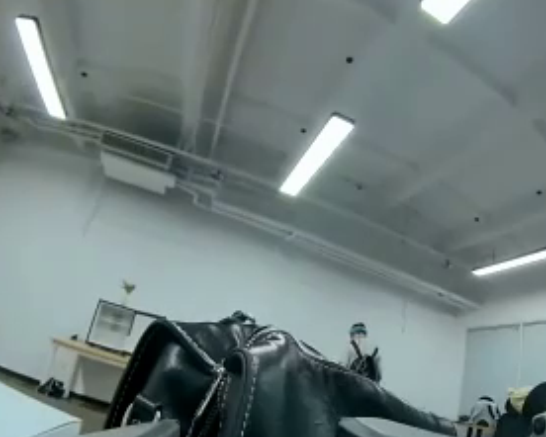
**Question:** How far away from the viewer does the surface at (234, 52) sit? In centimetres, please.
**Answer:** 266.1

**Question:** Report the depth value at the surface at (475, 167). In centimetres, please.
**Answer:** 345.3

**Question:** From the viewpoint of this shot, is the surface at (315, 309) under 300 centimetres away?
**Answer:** No

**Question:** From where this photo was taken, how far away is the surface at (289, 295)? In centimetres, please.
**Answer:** 432.7

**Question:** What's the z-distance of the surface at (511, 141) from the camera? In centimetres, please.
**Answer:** 294.8

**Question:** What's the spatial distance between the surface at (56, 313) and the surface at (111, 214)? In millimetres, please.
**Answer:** 1569

